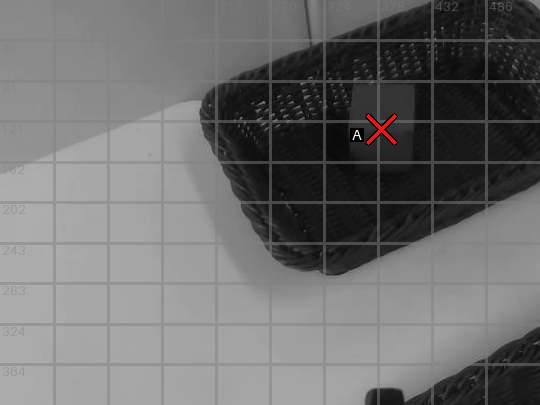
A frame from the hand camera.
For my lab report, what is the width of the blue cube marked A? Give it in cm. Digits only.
4.8

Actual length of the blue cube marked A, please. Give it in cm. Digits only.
6.9

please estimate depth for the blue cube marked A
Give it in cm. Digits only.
49.2

